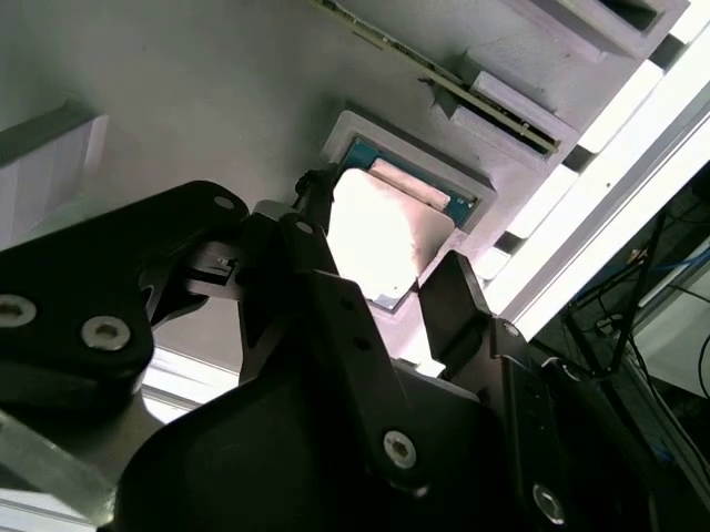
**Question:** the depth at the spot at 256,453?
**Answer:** 2.5 inches.

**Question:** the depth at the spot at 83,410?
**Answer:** 2.5 inches.

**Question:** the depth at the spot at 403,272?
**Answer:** 6.2 inches.

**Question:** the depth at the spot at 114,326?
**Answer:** 2.7 inches.

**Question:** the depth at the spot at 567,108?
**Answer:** 5.5 inches.

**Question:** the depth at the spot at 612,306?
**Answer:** 45.6 inches.

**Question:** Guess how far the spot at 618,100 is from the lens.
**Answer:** 5.7 inches.

